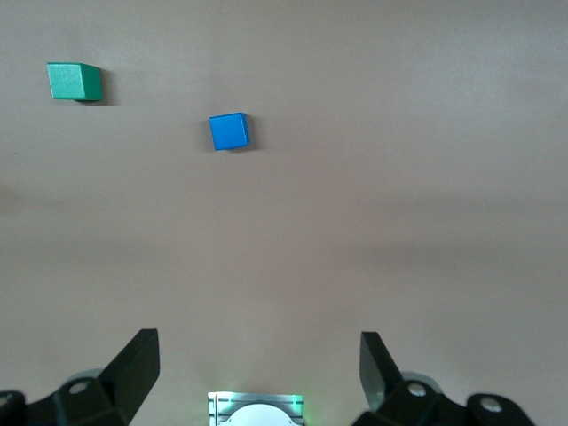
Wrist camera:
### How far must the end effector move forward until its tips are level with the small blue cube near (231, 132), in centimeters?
36.8 cm

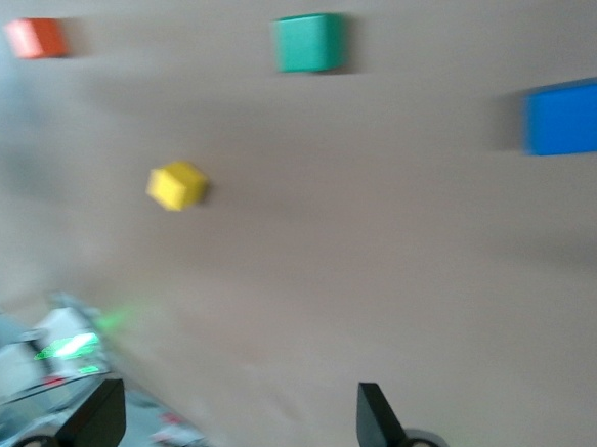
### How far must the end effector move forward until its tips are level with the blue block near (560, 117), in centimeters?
15.0 cm

